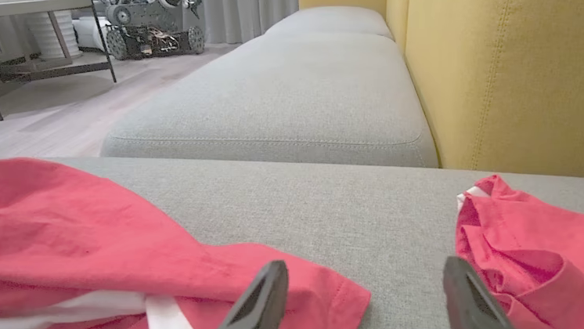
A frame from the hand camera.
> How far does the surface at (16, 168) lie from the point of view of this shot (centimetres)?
28 centimetres
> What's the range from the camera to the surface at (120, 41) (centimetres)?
321 centimetres
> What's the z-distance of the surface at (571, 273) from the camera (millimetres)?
145 millimetres
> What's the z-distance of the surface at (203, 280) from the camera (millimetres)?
180 millimetres
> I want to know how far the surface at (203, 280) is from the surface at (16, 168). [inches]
7 inches
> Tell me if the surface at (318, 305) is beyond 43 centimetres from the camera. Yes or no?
No
